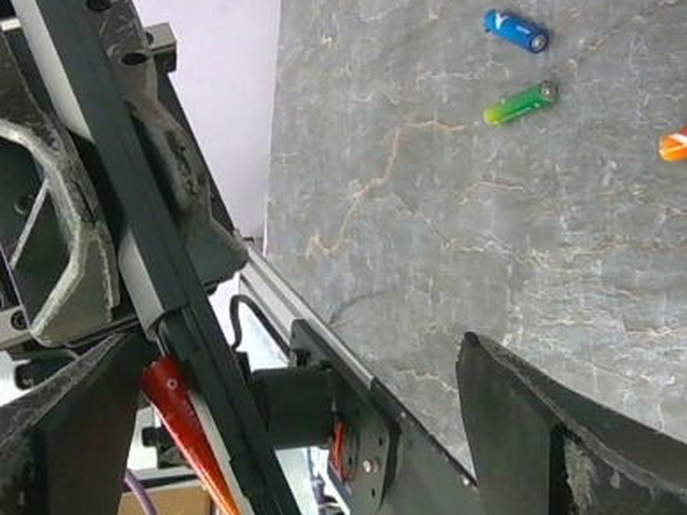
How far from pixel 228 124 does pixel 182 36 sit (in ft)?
0.336

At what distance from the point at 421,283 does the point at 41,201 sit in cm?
29.5

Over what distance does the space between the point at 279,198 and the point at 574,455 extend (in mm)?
608

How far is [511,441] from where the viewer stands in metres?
0.112

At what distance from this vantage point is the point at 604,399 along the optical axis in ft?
0.951

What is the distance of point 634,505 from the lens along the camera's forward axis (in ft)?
0.235

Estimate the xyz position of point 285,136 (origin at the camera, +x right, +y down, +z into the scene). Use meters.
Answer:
(-0.056, -0.116, 0.661)

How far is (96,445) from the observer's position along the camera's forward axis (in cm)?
11.3

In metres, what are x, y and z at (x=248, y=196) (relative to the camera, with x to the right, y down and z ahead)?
(-0.109, -0.069, 0.783)

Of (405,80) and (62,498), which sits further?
(405,80)

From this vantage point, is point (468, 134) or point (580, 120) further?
point (468, 134)

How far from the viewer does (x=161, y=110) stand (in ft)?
0.491

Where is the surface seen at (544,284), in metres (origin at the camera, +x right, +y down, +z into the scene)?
(0.093, 0.013, 0.324)

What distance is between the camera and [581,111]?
0.300 m

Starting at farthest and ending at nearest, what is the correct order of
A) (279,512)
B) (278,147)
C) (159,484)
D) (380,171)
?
(159,484)
(278,147)
(380,171)
(279,512)

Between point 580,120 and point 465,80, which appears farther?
point 465,80

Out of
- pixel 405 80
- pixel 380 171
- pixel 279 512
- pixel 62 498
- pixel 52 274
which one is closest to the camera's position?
pixel 62 498

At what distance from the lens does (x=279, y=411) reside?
497 mm

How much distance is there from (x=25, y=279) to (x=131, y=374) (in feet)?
0.224

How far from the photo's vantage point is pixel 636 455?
0.275ft

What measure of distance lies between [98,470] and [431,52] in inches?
13.81

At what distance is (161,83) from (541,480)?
170 millimetres

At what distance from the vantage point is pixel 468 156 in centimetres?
37.9
